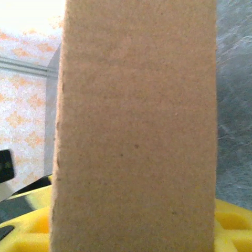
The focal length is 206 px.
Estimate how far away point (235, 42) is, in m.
0.164
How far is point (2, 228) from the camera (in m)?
0.062
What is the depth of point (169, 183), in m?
0.053
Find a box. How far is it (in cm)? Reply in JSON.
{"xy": [136, 131], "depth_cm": 5.3}
